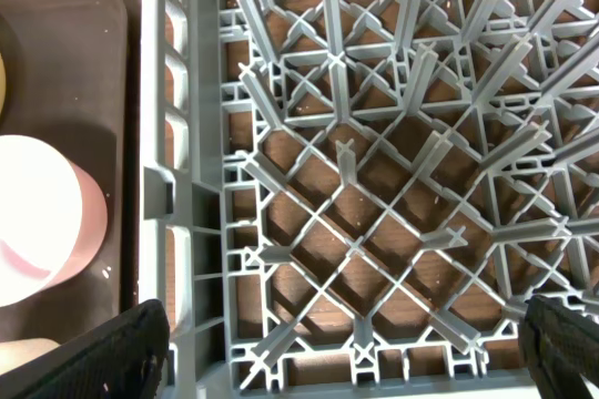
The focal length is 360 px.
Question: Robot, how far forward along the tool axis is the white-pink bowl at pixel 42,222 from your fingertips? In cm, please. Roughly is fine.
Answer: 18 cm

Question: Relative to the gripper, how far over to the left or right is the white-pink bowl at pixel 42,222? In cm, please. Roughly is fine.
Answer: left: 24 cm

